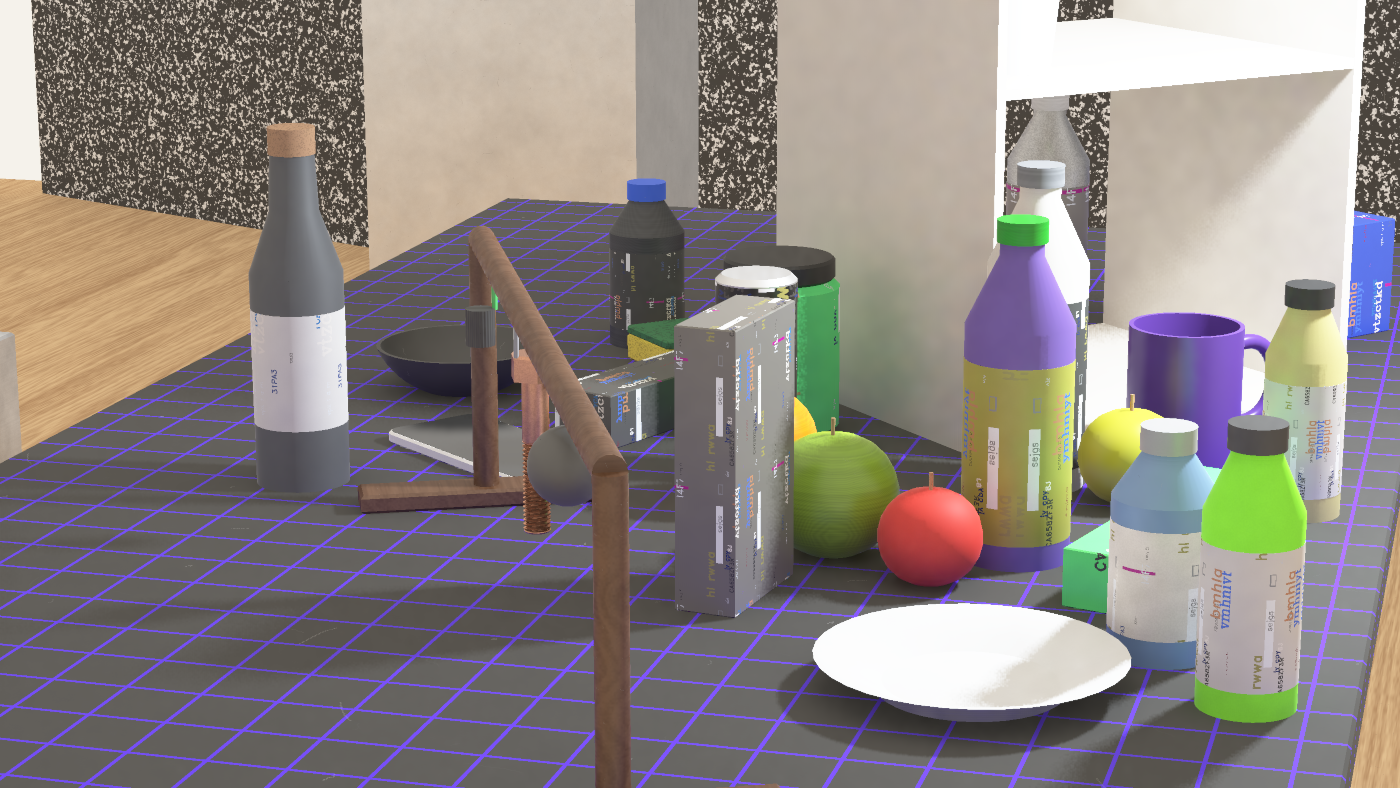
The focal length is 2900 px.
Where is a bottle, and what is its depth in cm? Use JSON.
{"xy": [298, 329], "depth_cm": 182.7}
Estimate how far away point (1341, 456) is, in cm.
178.8
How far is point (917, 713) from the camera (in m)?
1.460
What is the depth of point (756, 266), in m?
1.880
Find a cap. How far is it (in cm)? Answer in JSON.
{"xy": [480, 326], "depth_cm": 172.4}
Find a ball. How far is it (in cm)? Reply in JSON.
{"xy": [558, 469], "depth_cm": 139.8}
